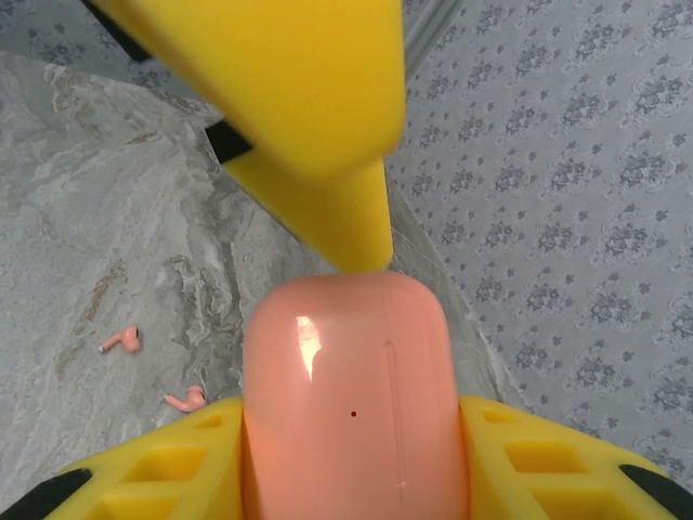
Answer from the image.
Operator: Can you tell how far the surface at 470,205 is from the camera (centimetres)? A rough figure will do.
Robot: 70 cm from the camera.
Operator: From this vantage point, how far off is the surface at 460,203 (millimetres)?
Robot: 711 mm from the camera.
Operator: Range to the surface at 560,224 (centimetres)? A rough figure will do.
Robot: The depth is 58 cm.
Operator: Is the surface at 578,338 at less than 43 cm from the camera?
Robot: no
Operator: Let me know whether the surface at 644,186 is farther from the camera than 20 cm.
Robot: yes
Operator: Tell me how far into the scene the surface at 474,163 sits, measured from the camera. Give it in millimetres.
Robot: Close to 691 mm.
